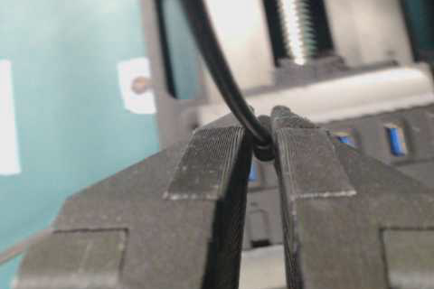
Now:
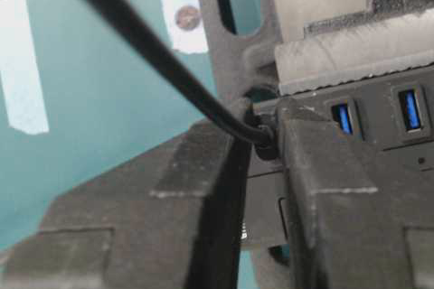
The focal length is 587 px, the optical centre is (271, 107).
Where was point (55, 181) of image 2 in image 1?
[21, 213]
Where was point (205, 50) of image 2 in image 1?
[152, 111]
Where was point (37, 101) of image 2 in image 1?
[11, 147]
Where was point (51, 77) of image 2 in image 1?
[24, 127]
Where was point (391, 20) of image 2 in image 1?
[287, 92]
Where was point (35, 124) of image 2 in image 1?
[9, 167]
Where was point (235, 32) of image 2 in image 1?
[176, 97]
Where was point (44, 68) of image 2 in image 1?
[19, 120]
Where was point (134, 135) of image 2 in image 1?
[90, 176]
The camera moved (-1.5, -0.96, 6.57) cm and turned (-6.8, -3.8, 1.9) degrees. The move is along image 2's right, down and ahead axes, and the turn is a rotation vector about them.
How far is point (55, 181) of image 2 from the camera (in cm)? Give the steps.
In image 1: (21, 213)
Lens distortion: small
Corrected for the turn = (21, 213) rotated by (6.8, 3.8, -1.9) degrees = (71, 148)
Disparity in y = 148 - 181 = -33 px
Pixels from centre = 148 - 107 = 41 px
Depth = (focal length * move down - pixels from centre * move ahead) / disparity = (587 * (-0.96) - 41 * 6.57) / (-33) = (-563.52 - 269.37) / (-33) = -832.89 / (-33) = 25.2 cm
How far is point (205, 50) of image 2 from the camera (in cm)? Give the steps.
In image 1: (152, 111)
Lens distortion: small
Corrected for the turn = (152, 111) rotated by (6.8, 3.8, -1.9) degrees = (191, 45)
Disparity in x = 191 - 205 = -14 px
Pixels from centre = 191 - 271 = -80 px
Depth = (focal length * move right - pixels from centre * move ahead) / disparity = (587 * (-1.5) - (-80) * 6.57) / (-14) = (-880.5 - (-525.6)) / (-14) = -354.9 / (-14) = 25.3 cm
